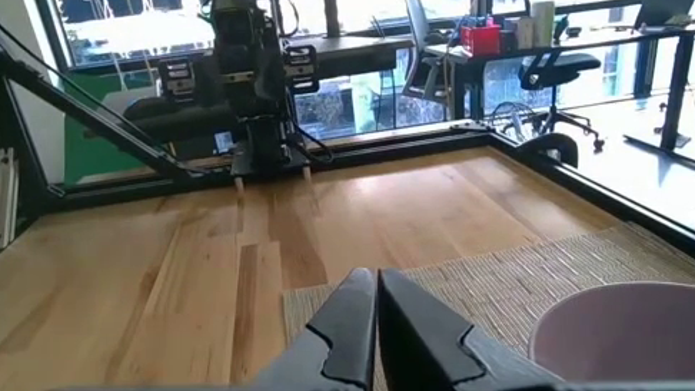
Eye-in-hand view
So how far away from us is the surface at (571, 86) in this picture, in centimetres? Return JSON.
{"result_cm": 358.6}

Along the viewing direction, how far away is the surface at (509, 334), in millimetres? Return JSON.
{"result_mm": 357}

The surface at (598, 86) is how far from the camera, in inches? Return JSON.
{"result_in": 142.6}

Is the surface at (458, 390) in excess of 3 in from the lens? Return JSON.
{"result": false}

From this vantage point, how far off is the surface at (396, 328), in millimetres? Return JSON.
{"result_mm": 84}

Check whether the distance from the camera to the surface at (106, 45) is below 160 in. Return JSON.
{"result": true}

